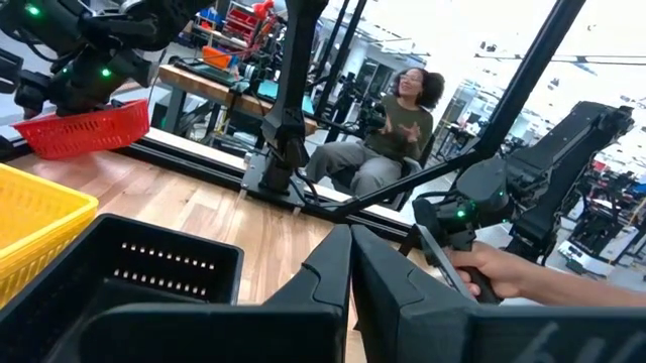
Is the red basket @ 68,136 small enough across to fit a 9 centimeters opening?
yep
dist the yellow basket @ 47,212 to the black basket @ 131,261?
About 7.3 centimeters apart.
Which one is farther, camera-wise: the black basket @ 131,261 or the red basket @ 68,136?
The more distant is the red basket.
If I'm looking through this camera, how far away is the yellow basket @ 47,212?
25.0 centimeters or so.
